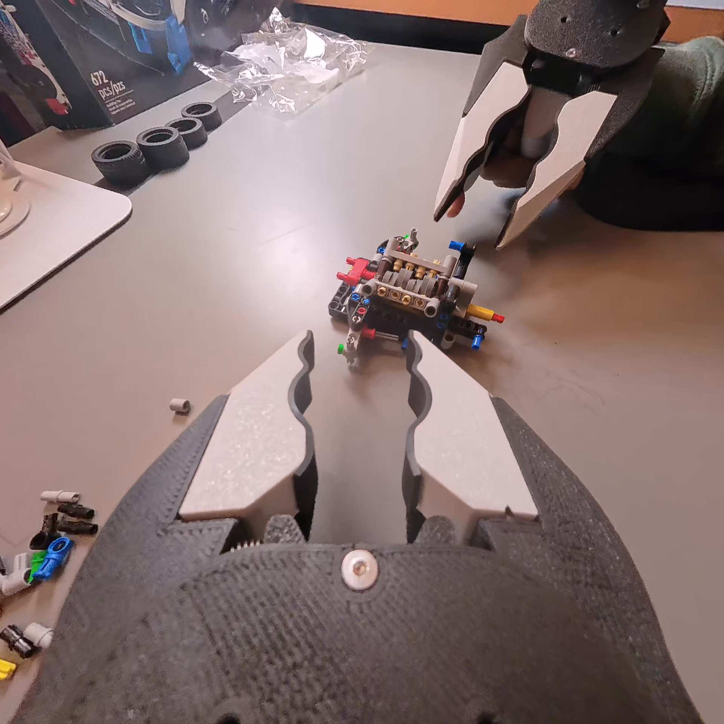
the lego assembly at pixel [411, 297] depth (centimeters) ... 18
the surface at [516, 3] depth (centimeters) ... 43
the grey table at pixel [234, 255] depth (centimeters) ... 25
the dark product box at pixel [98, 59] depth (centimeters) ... 34
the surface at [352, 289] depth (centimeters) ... 22
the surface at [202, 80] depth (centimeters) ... 44
